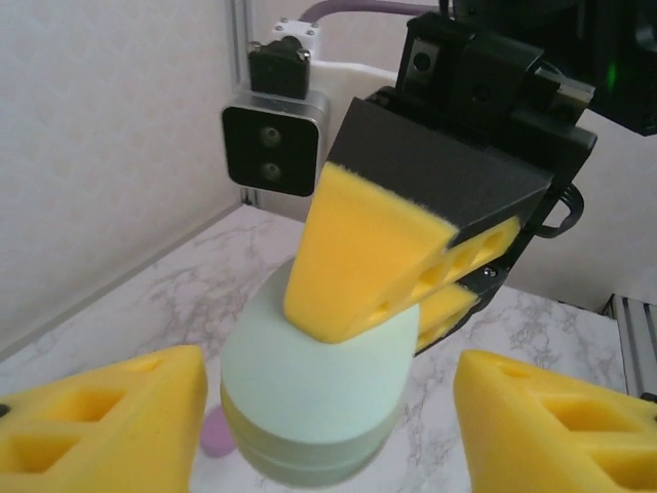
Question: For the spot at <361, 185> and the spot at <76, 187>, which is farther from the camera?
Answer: The spot at <76, 187>

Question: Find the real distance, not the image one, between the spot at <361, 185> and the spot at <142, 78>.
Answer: 24.4 inches

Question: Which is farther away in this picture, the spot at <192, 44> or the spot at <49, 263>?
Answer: The spot at <192, 44>

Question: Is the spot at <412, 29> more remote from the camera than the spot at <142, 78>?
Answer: Nope

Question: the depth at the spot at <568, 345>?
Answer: 22.0 inches

